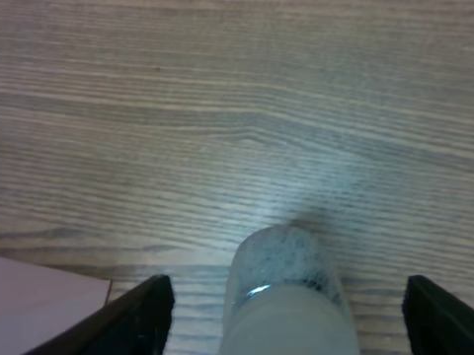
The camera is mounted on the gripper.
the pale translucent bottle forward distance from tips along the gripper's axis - 2.5 cm
